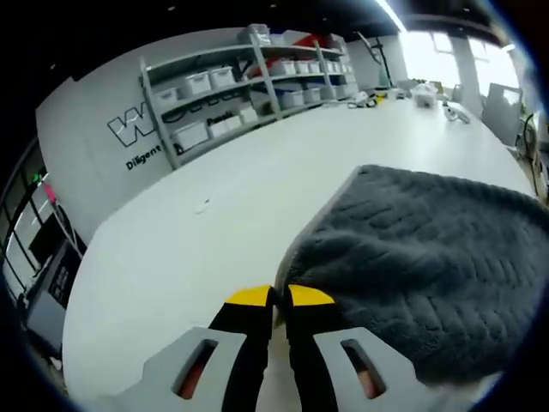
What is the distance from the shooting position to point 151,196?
555mm

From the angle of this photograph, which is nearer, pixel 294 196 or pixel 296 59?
pixel 294 196

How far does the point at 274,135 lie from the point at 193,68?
2.296 meters

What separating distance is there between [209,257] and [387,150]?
359 millimetres

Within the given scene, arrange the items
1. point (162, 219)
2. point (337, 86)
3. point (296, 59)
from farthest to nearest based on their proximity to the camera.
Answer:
point (337, 86) → point (296, 59) → point (162, 219)

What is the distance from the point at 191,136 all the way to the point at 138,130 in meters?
0.828

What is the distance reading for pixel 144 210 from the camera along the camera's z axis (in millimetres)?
448

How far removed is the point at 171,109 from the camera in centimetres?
150.8

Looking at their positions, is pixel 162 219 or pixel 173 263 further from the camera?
pixel 162 219

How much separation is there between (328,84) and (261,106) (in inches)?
56.30

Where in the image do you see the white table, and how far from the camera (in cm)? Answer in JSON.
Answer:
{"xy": [206, 249], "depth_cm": 21.3}

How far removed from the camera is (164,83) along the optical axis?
5.606 feet

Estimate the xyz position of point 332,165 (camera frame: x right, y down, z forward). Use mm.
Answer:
(98, -72, 312)

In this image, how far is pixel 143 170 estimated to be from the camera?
193.7cm

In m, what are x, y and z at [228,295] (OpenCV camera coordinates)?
(-0.045, 0.082, 0.147)

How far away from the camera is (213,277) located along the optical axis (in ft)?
0.560

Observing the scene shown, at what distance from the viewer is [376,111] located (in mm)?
700

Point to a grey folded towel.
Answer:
(420, 257)

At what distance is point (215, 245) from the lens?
0.216 meters
